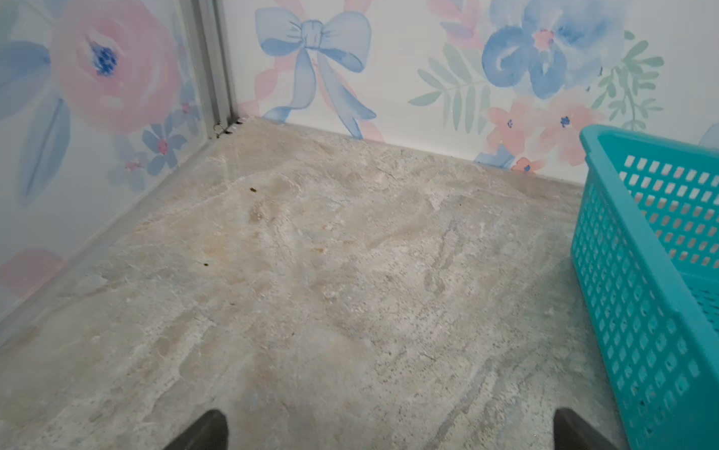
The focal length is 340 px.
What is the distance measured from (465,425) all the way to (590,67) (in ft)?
1.290

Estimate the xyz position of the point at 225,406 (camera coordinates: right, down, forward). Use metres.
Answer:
(-0.073, 0.095, 0.195)

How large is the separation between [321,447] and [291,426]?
0.78 inches

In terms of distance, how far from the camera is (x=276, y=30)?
16.80 inches

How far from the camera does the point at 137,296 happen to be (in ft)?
0.808

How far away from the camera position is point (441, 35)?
0.389 m

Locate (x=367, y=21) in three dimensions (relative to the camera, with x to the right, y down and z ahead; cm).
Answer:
(1.2, -22.1, 39.8)

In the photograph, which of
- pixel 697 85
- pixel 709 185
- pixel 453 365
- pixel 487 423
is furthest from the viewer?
pixel 697 85

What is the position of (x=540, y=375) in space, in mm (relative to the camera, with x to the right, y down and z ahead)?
(123, 95, 216)

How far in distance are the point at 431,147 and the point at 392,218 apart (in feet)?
0.592

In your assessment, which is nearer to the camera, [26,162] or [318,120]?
[26,162]

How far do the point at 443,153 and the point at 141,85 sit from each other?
1.159 feet

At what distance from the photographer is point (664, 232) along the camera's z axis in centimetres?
28.3

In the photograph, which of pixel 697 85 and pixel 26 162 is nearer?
pixel 26 162

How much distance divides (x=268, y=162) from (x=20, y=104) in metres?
0.184

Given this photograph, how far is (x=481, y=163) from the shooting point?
1.510ft

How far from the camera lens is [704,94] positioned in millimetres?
358

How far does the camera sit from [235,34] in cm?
44.0

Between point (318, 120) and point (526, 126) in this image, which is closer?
point (526, 126)

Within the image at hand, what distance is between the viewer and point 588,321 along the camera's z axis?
25.0cm

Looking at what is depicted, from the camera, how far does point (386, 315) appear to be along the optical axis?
0.245 metres

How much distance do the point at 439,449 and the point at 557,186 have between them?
1.104 ft

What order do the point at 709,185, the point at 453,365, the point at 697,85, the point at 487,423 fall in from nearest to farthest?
1. the point at 487,423
2. the point at 453,365
3. the point at 709,185
4. the point at 697,85
